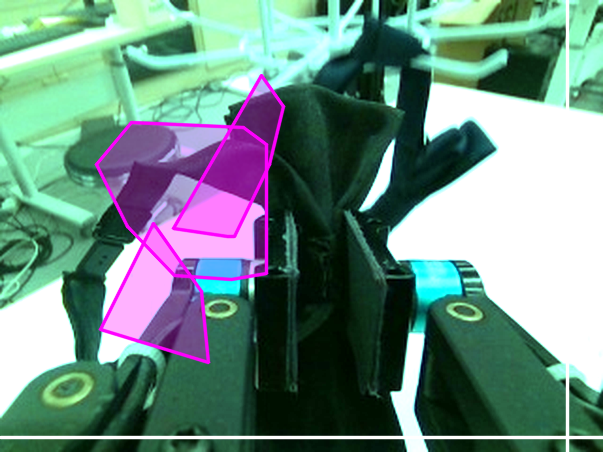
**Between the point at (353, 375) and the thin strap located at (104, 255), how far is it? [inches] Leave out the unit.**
3.3

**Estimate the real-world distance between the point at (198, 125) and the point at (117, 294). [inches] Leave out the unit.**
80.7

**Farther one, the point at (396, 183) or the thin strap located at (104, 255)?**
point at (396, 183)

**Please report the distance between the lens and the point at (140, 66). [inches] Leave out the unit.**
94.3

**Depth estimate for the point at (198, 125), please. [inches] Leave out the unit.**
88.7

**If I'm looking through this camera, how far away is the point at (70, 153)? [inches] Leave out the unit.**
41.9

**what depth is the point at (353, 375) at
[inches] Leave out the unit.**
3.3

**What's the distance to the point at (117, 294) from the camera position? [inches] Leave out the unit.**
13.5

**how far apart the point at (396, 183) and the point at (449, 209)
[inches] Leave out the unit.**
9.4

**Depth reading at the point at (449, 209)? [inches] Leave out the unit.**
17.1

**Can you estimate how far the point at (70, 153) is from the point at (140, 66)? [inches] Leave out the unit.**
61.9

